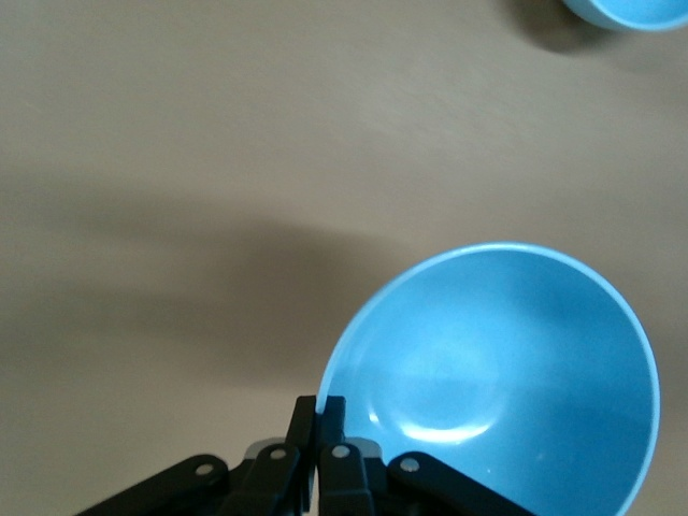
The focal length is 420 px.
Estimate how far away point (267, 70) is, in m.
0.29
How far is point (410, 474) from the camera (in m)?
0.10
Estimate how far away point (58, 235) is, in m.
0.30
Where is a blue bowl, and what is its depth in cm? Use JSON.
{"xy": [498, 360], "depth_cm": 19.4}
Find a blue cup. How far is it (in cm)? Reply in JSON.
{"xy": [670, 18], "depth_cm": 28.0}
